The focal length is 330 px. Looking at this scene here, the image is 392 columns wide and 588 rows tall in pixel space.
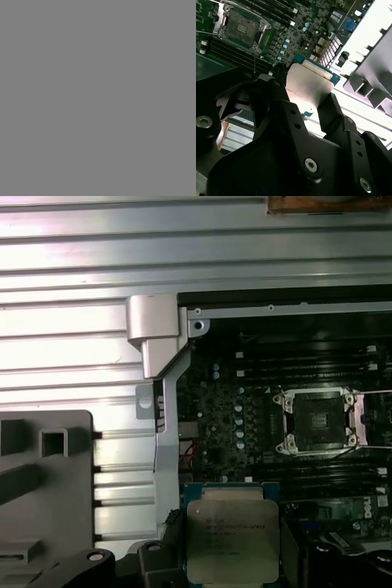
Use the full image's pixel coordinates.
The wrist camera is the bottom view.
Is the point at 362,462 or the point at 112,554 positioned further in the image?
the point at 362,462

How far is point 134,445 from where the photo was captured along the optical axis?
385 millimetres

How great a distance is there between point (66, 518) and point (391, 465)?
1.243ft

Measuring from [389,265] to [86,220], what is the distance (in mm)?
376

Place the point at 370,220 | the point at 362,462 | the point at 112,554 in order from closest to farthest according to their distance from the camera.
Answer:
1. the point at 112,554
2. the point at 362,462
3. the point at 370,220

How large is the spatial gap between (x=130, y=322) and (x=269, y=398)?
0.196 meters

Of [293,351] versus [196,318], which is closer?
[196,318]

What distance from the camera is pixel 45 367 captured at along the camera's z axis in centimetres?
39.3

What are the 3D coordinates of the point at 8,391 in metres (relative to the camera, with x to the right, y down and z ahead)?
(-0.222, 0.000, 0.393)

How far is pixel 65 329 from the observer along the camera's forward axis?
1.291 feet

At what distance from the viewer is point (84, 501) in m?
0.377

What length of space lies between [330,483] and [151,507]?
207 mm

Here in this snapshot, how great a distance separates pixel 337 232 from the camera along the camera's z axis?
15.42 inches

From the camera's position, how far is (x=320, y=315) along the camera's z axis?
22.2cm

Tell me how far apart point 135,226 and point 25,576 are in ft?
1.393

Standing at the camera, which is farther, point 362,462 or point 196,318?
point 362,462

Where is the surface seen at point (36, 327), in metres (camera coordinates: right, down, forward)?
(-0.189, -0.077, 0.395)

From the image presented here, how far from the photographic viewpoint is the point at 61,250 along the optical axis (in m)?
0.399

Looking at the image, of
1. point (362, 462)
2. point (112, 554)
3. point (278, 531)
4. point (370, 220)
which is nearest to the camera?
point (112, 554)

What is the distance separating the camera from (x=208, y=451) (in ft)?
1.181

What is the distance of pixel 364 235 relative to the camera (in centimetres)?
39.0

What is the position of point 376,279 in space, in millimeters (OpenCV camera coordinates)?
(223, -139, 387)

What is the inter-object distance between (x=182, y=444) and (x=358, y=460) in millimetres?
201
